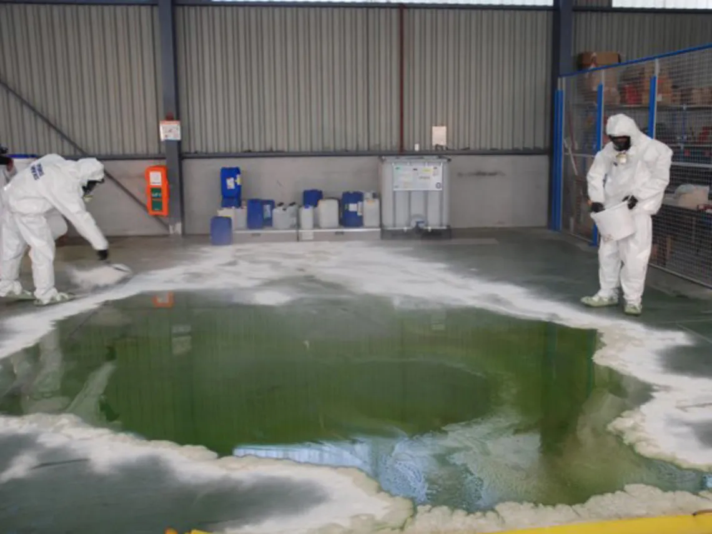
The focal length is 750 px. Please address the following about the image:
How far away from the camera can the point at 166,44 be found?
39.3 feet

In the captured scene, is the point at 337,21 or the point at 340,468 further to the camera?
the point at 337,21

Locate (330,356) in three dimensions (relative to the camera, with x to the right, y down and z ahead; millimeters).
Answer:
(-214, 738, 6188)

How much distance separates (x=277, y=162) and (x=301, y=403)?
8.03 metres

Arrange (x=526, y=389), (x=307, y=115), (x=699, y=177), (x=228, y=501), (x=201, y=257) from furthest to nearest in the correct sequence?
(x=307, y=115) → (x=201, y=257) → (x=699, y=177) → (x=526, y=389) → (x=228, y=501)

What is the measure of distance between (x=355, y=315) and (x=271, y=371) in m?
1.75

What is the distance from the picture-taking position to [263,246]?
38.0 feet

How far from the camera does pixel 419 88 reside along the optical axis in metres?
12.7

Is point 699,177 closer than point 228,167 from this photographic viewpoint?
Yes

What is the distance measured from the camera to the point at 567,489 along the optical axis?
3.95 meters

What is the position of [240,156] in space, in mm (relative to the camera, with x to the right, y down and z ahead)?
(-1949, -1860, 12594)

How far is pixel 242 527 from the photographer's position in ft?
11.9

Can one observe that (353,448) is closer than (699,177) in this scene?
Yes

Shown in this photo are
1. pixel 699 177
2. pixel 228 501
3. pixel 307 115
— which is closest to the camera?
pixel 228 501

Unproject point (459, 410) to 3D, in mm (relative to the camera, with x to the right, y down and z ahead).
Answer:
(703, 967, 5062)

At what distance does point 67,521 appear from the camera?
3705 millimetres

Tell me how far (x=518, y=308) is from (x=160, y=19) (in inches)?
306

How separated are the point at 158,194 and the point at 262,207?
171cm

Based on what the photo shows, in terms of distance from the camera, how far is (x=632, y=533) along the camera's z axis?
3402 millimetres

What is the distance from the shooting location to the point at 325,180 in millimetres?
12805

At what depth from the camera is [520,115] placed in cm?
1296

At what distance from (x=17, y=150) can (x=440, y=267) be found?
7.43 meters

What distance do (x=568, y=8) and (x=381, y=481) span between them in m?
10.5
